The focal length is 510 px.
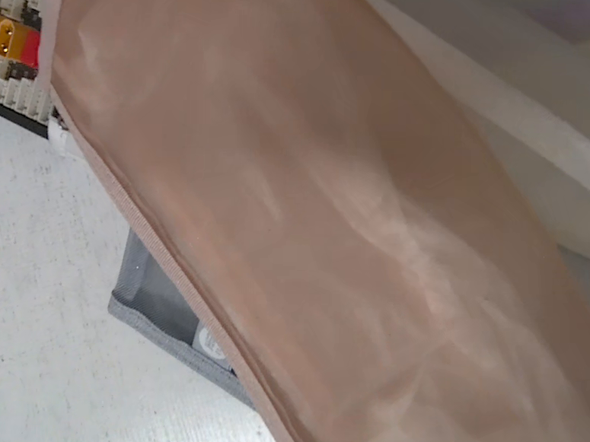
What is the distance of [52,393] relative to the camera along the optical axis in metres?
0.254

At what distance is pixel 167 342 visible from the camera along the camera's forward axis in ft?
0.777

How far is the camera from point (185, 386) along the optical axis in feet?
0.783

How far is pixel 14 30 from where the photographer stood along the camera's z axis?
0.214 metres

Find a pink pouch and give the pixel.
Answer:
[309, 154]

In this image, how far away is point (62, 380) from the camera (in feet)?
0.826

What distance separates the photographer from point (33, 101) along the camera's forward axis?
222 mm

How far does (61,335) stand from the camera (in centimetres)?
24.9
